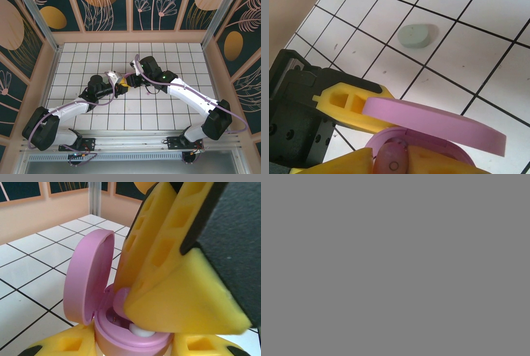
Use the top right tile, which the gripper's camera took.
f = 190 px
The closed mint-green oval case at column 414, row 36 lies ahead of the gripper tips, along the gripper axis, by 10.9 inches.
To bring the tool in line with the bowl at column 444, row 148, nudge it right.
The off-center distance of the closed mint-green oval case at column 414, row 36 from the gripper centerline is 1.9 inches right.
